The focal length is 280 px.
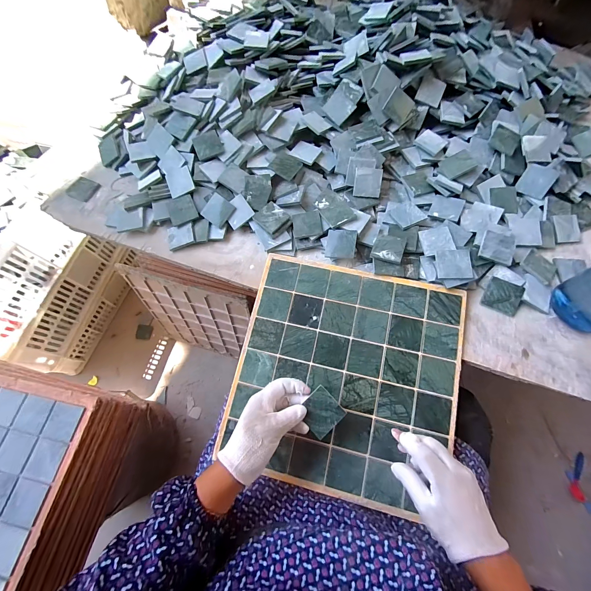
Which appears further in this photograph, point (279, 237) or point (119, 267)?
point (119, 267)

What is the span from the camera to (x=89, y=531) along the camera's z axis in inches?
17.29

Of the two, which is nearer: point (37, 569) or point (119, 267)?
point (37, 569)

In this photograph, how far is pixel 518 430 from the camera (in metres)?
0.822

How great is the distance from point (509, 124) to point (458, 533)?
657mm

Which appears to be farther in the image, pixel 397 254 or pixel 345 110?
pixel 345 110

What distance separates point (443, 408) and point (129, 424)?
52.0cm

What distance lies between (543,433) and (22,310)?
141.8 centimetres

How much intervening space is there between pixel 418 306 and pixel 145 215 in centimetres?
51.0

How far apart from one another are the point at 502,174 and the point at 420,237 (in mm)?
212

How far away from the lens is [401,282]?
1.464ft

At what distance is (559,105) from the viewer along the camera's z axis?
0.599 metres

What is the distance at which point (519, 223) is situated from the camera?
0.470 metres

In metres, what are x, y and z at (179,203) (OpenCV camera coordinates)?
(-0.217, -0.171, 0.514)

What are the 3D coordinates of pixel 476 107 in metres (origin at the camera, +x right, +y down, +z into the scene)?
(0.350, -0.363, 0.532)

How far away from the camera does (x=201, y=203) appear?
0.516 meters

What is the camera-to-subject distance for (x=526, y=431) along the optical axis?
32.22 inches

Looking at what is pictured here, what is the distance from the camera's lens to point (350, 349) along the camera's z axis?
0.427m

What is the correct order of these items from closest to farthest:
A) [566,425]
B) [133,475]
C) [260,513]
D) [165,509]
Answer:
1. [165,509]
2. [260,513]
3. [133,475]
4. [566,425]

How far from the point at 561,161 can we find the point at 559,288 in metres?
0.239

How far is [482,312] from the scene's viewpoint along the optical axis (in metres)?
0.439

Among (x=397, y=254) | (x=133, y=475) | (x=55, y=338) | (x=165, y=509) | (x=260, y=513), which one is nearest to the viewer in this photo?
(x=165, y=509)

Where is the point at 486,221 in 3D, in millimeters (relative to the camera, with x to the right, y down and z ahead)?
(324, -126, 467)
